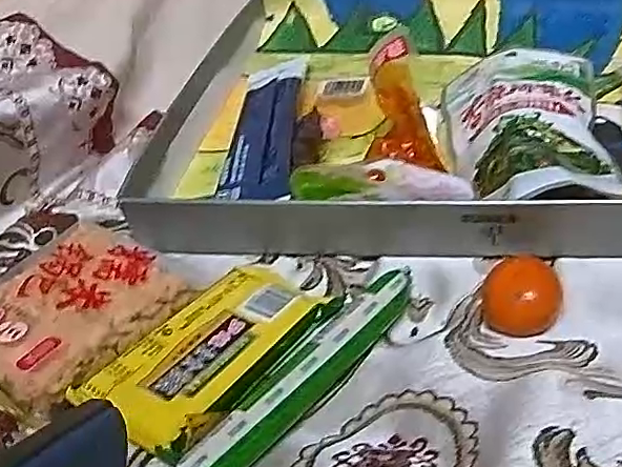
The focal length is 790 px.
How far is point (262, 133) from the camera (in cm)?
43.6
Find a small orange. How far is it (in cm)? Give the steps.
Location: (521, 292)
Endpoints: (482, 297), (562, 297)
Size in the image = 562 - 482 = 80 px
True size ≈ 3.3 cm
Distance from the camera = focal length * true size / size in the image = 790 * 3.3 / 80 = 32.6 cm
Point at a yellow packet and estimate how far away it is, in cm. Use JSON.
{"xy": [214, 350], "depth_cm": 29.9}
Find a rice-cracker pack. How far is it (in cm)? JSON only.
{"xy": [67, 319], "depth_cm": 30.8}
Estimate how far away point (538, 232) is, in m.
0.34
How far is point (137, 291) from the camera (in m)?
0.33
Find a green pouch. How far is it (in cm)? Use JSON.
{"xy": [530, 135], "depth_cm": 37.4}
